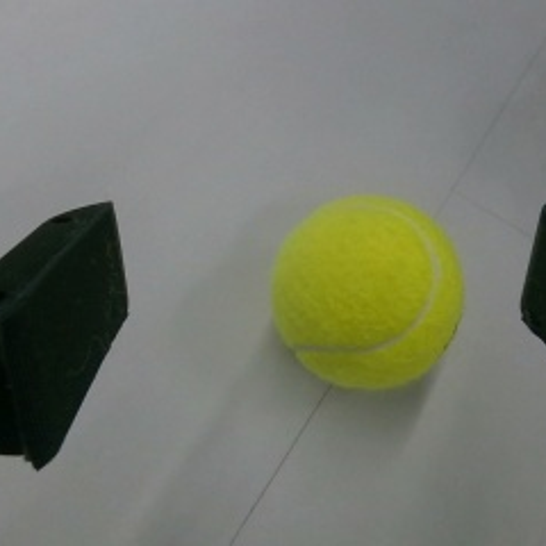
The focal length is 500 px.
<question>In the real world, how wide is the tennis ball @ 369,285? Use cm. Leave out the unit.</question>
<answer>6.0</answer>
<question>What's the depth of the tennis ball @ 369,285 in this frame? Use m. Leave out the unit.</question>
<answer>0.143</answer>
